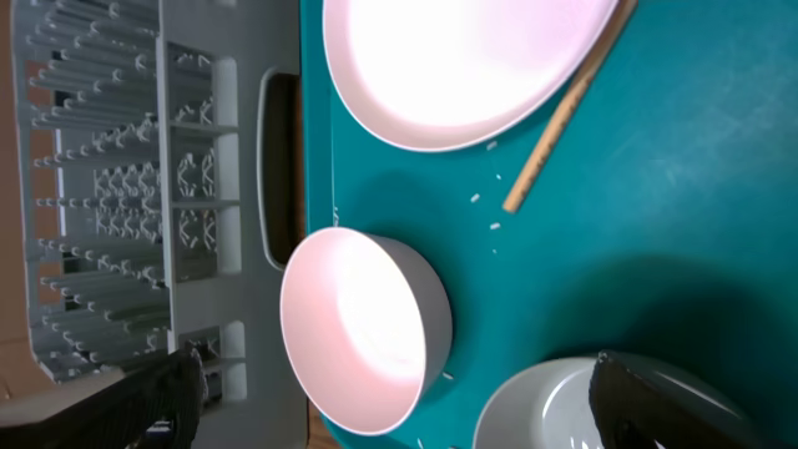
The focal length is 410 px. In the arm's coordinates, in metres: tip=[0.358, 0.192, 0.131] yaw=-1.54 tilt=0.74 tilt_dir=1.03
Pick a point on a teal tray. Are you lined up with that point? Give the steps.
Teal tray: at (639, 262)
Going straight down, the gripper lands at: (561, 281)
Offset right in the picture: about 0.033 m
Offset up in the picture: about 0.012 m
Picture right, in the arm's axes = (cos(yaw), sin(yaw)) = (cos(-1.54), sin(-1.54)) = (0.031, -1.000)
Picture up, in the arm's axes = (-sin(yaw), cos(yaw)) = (1.000, 0.031)
Move = offset right * picture right + offset up * picture up = 0.033 * (0.031, -1.000) + 0.012 * (1.000, 0.031) = (0.013, -0.033) m
Target = tip + move = (0.358, 0.192) + (0.013, -0.033) = (0.371, 0.159) m
Distance to move = sqrt(0.013^2 + (-0.033)^2) = 0.035 m
Lined up (within 0.02 m)? 0.035 >= 0.02, so no
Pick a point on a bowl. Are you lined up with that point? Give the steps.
Bowl: at (364, 301)
Going straight down, the gripper lands at: (561, 281)
Offset right in the picture: about -0.131 m
Offset up in the picture: about -0.031 m
Picture right, in the arm's axes = (cos(yaw), sin(yaw)) = (cos(-1.54), sin(-1.54)) = (0.031, -1.000)
Picture up, in the arm's axes = (-sin(yaw), cos(yaw)) = (1.000, 0.031)
Move = offset right * picture right + offset up * picture up = -0.131 * (0.031, -1.000) + (-0.031) * (1.000, 0.031) = (-0.035, 0.130) m
Target = tip + move = (0.358, 0.192) + (-0.035, 0.130) = (0.323, 0.322) m
Distance to move = sqrt((-0.035)^2 + 0.130^2) = 0.135 m
Lined up (within 0.02 m)? 0.135 >= 0.02, so no
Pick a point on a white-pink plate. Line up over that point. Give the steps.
White-pink plate: at (447, 66)
Going straight down, the gripper lands at: (561, 281)
Offset right in the picture: about -0.066 m
Offset up in the picture: about 0.117 m
Picture right, in the arm's axes = (cos(yaw), sin(yaw)) = (cos(-1.54), sin(-1.54)) = (0.031, -1.000)
Picture up, in the arm's axes = (-sin(yaw), cos(yaw)) = (1.000, 0.031)
Move = offset right * picture right + offset up * picture up = -0.066 * (0.031, -1.000) + 0.117 * (1.000, 0.031) = (0.115, 0.070) m
Target = tip + move = (0.358, 0.192) + (0.115, 0.070) = (0.473, 0.262) m
Distance to move = sqrt(0.115^2 + 0.070^2) = 0.135 m
Lined up already (within 0.02 m)? 0.135 >= 0.02, so no
